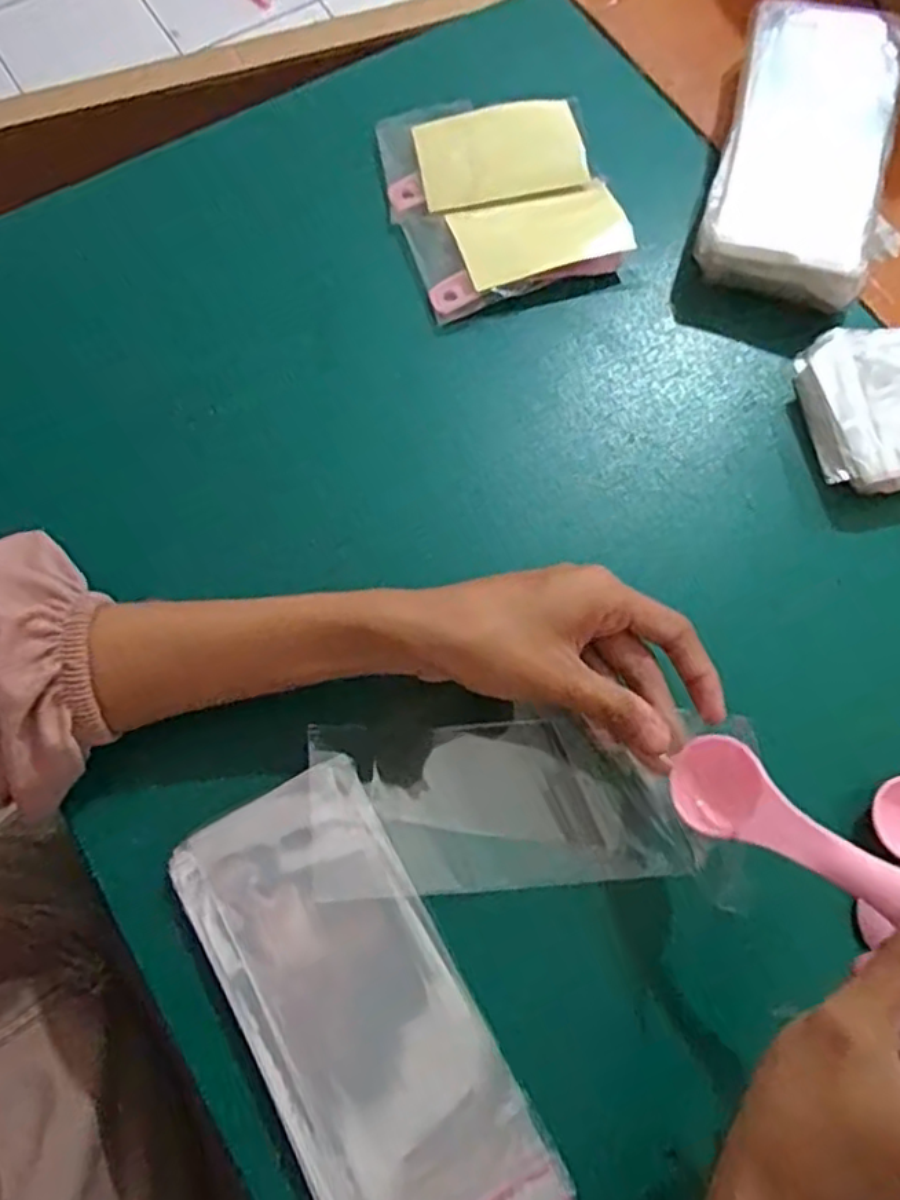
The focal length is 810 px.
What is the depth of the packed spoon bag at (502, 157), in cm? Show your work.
Opposite edges: (388, 185), (585, 149)
Real size ≈ 11.4 cm
Apparent size = √((585 − 388)² + (185 − 149)²) = 200 px
Distance = focal length × real size ÷ apparent size = 810 × 11.4 ÷ 200 = 46.2 cm
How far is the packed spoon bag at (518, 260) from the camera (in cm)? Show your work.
Opposite edges: (427, 293), (633, 229)
Real size ≈ 12.1 cm
Apparent size = √((633 − 427)² + (293 − 229)²) = 216 px
Distance = focal length × real size ÷ apparent size = 810 × 12.1 ÷ 216 = 45.4 cm
